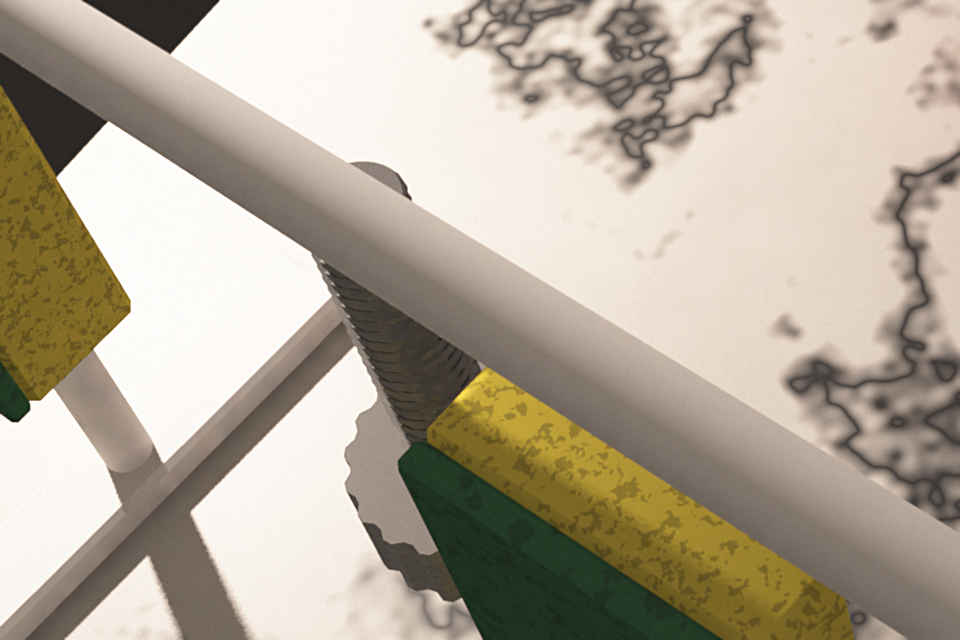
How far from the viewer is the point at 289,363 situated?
0.67 meters

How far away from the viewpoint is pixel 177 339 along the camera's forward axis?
0.70 meters

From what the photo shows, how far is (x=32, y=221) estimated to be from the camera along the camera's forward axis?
1.585 feet

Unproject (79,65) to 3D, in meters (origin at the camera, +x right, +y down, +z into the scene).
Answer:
(-0.069, -0.044, 0.385)

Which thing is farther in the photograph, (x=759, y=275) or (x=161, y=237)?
(x=161, y=237)

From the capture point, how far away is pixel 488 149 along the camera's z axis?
71.3 centimetres

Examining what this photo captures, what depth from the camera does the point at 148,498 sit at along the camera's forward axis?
2.146ft

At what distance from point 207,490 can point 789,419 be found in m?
0.17

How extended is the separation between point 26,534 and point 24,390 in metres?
0.15

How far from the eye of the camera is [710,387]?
0.32 metres

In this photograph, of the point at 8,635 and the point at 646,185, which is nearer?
the point at 8,635

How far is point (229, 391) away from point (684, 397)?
1.199 feet

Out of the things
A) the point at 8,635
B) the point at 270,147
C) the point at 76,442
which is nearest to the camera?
the point at 270,147

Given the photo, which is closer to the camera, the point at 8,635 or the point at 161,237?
the point at 8,635

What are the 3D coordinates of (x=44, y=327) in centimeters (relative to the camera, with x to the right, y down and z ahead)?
(-9.8, 0.2, 50.1)

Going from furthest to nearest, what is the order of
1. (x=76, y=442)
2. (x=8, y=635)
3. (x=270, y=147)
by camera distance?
1. (x=76, y=442)
2. (x=8, y=635)
3. (x=270, y=147)

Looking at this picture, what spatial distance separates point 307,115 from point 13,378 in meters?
0.26

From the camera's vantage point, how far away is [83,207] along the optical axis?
73.9 cm

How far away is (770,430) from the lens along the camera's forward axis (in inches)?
12.18

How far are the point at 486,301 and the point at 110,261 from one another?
408mm

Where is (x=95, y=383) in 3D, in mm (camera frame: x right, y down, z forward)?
(-108, 18, 624)

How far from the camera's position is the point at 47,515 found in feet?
2.14

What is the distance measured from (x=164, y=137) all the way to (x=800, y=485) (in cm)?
13.1
